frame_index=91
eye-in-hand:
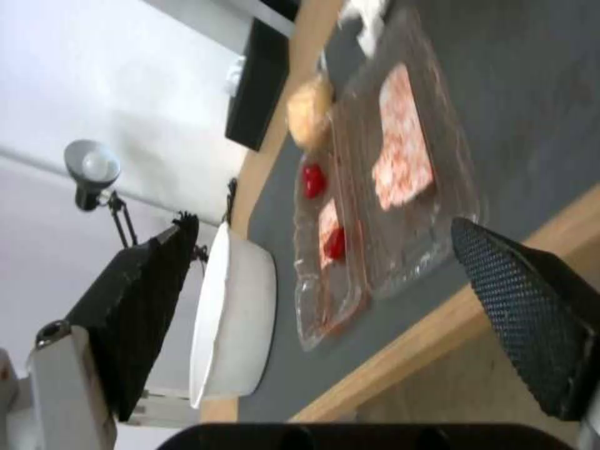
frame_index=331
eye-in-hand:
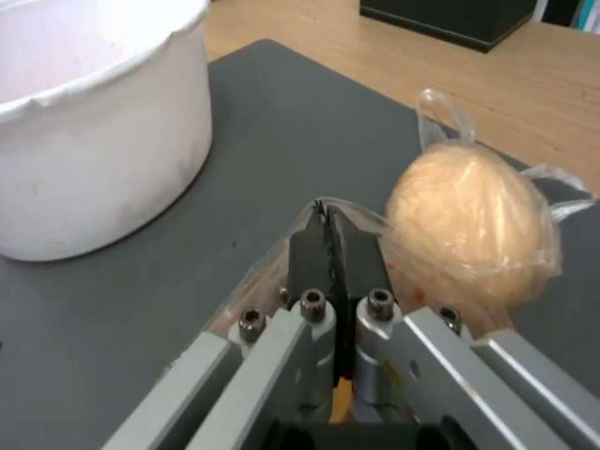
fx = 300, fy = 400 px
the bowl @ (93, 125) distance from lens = 16.4 centimetres
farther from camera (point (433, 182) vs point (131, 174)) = point (131, 174)
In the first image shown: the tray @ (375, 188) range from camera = 28.8 centimetres
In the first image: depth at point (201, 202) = 110.8 centimetres
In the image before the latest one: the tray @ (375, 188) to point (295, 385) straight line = 23.2 centimetres
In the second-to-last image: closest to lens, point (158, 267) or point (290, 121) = point (158, 267)
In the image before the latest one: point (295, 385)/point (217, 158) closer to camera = point (295, 385)
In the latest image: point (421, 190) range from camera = 16.0 centimetres
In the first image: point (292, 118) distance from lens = 44.4 centimetres
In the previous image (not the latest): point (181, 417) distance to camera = 106.2 centimetres
